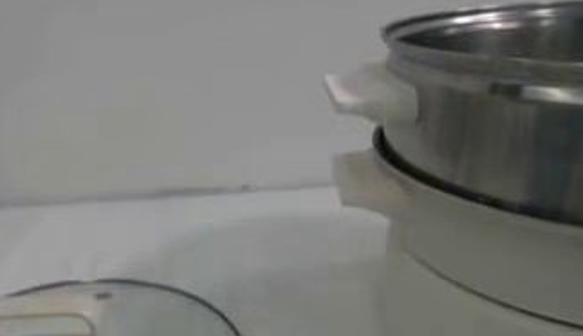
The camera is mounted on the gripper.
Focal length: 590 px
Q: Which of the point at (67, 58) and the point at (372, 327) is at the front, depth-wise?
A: point at (372, 327)
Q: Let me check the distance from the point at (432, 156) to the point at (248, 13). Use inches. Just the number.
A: 15.7
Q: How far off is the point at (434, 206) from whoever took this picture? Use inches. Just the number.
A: 13.0
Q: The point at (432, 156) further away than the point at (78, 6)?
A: No.
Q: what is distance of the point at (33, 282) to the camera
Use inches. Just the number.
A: 21.0
